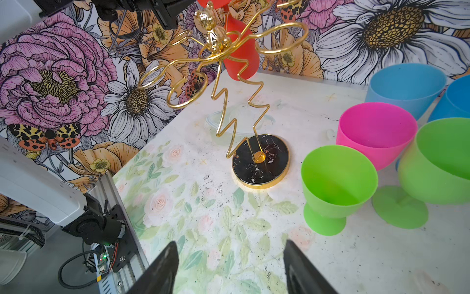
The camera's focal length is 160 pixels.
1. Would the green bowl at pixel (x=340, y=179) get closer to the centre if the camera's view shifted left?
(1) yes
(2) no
(2) no
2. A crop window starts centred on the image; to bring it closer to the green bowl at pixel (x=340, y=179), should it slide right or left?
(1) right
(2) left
(1) right
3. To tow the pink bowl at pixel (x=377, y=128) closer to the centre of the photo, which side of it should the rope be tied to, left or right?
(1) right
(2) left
(2) left
